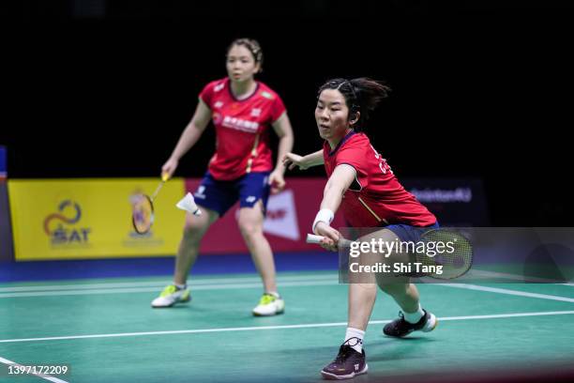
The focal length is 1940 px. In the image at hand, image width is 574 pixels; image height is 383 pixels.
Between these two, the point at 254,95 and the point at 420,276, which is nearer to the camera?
the point at 420,276

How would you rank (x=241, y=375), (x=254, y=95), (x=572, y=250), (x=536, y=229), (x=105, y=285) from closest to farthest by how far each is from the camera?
(x=241, y=375), (x=254, y=95), (x=105, y=285), (x=572, y=250), (x=536, y=229)

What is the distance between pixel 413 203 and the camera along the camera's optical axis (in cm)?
1009

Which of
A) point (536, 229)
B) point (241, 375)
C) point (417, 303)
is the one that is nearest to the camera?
point (241, 375)

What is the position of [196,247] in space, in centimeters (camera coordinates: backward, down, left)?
(-1398, 40, 65)

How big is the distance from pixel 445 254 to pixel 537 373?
1.15 metres

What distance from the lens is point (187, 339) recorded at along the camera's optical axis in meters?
11.2

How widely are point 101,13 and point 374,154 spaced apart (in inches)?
693

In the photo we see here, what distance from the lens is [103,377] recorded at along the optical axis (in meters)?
8.98

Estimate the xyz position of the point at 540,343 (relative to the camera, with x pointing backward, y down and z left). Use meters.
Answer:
(-10.65, 0.83, -1.39)

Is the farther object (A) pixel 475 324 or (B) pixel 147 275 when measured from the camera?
(B) pixel 147 275

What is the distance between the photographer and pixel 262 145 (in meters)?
13.9

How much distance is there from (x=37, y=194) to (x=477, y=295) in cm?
736

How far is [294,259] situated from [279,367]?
469 inches

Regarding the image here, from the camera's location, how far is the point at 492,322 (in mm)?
12273

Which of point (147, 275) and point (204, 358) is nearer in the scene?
point (204, 358)

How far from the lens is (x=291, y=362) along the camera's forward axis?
9.72m

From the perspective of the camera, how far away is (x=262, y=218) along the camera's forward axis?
13734 millimetres

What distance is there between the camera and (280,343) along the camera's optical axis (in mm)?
10937

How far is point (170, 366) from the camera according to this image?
9.54 metres

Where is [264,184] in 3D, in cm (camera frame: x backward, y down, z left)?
(-1384, -5, 16)

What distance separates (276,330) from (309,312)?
5.61 ft

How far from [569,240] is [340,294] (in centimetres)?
977
